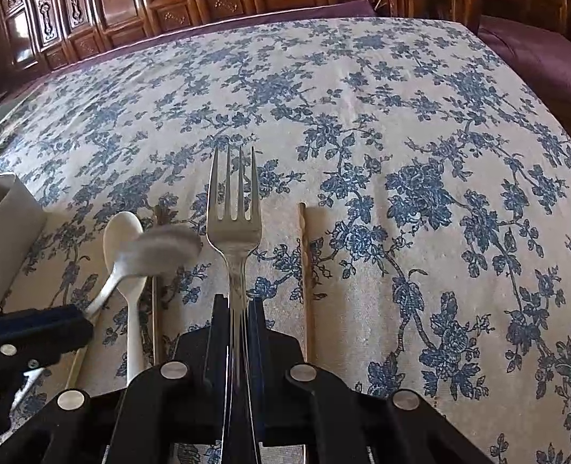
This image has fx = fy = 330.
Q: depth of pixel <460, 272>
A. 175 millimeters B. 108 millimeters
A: A
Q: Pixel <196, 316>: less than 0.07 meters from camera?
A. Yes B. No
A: B
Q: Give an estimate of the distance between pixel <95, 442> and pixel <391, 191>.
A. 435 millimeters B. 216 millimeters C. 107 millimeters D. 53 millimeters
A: B
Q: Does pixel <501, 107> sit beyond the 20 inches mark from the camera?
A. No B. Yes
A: A
